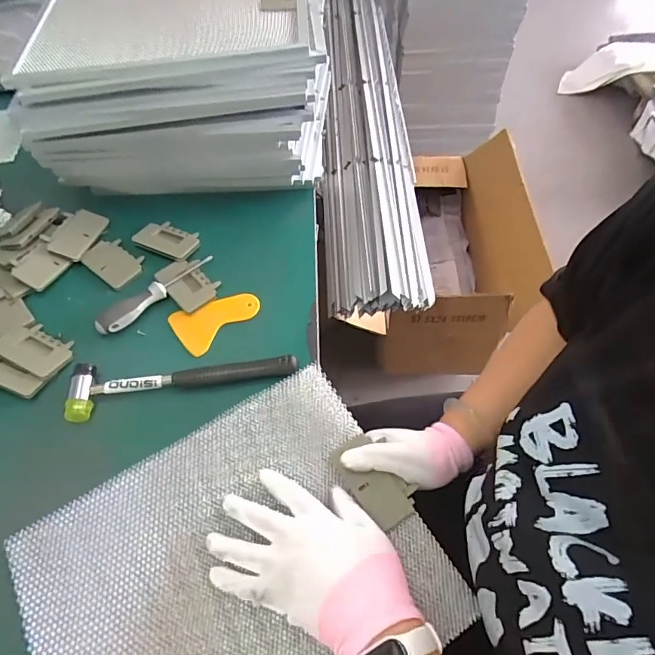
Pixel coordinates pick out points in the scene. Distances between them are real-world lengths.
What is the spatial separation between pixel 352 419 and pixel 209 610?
208 millimetres

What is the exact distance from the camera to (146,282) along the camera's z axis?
575mm

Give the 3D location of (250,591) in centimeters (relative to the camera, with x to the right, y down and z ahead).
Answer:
(-6.2, 21.4, 36.5)

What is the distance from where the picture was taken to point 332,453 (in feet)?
1.45

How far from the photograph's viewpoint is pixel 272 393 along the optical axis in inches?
18.91

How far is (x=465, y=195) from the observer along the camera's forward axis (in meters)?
1.20

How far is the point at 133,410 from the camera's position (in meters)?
0.51

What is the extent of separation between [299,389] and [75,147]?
41.2 centimetres

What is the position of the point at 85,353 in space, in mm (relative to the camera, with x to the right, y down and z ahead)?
(-280, 30, 522)

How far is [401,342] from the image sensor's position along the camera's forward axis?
3.219ft

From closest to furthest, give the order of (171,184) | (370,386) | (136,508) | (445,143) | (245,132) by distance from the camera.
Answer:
(136,508) → (245,132) → (171,184) → (370,386) → (445,143)

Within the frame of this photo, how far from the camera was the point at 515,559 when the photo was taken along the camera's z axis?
0.949ft

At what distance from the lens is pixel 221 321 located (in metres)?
0.53

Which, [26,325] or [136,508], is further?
[26,325]

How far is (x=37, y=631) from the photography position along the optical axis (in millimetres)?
374

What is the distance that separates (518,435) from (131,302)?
0.44 metres

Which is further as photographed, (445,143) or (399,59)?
(445,143)

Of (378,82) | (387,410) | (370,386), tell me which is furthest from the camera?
(370,386)

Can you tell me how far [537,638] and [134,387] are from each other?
412 millimetres

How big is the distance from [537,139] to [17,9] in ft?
5.29

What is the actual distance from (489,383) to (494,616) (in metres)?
0.21

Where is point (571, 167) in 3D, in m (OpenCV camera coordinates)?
(0.922, -0.605, 1.702)

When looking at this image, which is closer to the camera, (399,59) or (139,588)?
(139,588)
